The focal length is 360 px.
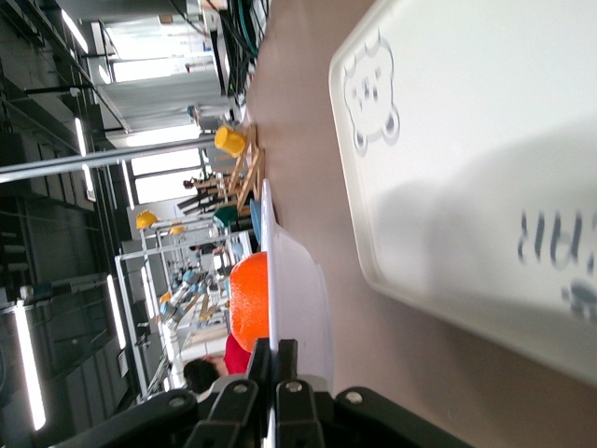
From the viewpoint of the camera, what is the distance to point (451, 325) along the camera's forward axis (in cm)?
31.1

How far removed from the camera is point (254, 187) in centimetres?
125.5

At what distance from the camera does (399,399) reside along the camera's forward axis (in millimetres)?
449

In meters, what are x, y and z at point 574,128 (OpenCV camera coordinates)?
(0.133, -0.047, 0.174)

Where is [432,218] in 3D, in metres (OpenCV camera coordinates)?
(0.110, -0.006, 0.302)

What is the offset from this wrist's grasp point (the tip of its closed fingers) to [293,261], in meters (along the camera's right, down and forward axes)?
(0.007, -0.040, 0.036)

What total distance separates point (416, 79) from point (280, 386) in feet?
0.842

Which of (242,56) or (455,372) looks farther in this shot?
(242,56)

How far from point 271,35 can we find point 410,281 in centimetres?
56.9

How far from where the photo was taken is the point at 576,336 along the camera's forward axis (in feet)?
0.637

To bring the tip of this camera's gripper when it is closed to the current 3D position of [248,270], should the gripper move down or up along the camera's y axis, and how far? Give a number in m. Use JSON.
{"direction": "up", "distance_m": 0.031}

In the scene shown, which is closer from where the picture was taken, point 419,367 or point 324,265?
point 419,367

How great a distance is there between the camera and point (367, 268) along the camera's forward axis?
1.413 ft

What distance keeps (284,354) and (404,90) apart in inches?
9.82

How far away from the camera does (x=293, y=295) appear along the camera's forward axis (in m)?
0.183

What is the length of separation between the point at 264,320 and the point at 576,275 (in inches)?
6.68

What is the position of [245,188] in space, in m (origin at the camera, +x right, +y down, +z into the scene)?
(-0.171, -0.117, 1.127)

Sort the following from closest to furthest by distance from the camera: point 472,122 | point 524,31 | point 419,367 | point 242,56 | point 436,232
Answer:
point 524,31 → point 472,122 → point 436,232 → point 419,367 → point 242,56

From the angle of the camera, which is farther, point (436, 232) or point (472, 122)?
point (436, 232)

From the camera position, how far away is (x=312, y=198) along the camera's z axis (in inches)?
25.28

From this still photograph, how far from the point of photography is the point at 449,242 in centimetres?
28.6

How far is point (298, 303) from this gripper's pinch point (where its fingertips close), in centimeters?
2.9

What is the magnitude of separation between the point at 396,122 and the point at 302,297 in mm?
207

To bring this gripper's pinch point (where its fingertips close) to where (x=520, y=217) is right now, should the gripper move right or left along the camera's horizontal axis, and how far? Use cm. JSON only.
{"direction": "right", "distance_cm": 14.3}

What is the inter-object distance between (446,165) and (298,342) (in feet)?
0.591

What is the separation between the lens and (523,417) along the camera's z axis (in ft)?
0.816

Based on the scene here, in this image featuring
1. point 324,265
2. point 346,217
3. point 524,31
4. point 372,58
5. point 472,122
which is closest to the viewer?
point 524,31
